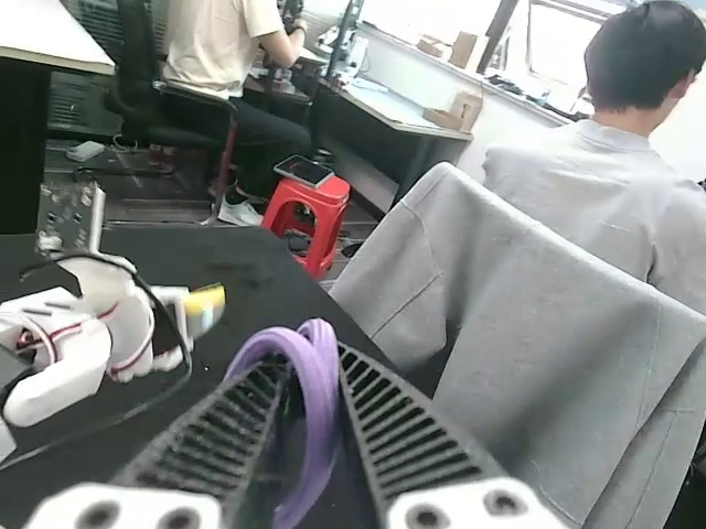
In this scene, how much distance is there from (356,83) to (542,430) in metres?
2.11

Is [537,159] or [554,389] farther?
[537,159]

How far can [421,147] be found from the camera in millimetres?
2414

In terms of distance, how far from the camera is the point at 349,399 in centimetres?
10.6

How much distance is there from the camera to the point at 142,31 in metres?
1.78

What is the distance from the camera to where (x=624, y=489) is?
2.215 ft

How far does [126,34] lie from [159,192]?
60.9 centimetres

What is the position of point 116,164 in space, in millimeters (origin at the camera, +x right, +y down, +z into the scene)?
(-997, -413, 2167)

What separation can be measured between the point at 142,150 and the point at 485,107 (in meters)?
1.62

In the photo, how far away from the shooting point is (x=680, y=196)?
2.707 ft

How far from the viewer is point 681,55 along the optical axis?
2.899ft

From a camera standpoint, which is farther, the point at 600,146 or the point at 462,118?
the point at 462,118

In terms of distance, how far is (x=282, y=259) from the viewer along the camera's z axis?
2.742ft

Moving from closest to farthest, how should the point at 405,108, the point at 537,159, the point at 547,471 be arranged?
1. the point at 547,471
2. the point at 537,159
3. the point at 405,108

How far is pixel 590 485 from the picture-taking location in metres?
0.68

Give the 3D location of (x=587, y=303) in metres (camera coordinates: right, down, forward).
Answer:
(0.329, 0.060, 0.683)

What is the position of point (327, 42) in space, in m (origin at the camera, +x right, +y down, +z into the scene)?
(-0.092, -1.047, 2.402)

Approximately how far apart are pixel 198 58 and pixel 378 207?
1.19m

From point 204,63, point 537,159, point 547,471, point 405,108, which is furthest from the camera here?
point 405,108

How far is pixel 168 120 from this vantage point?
1863 millimetres

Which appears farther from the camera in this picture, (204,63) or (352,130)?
(352,130)

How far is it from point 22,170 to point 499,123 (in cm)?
189.7

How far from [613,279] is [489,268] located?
17.9 centimetres
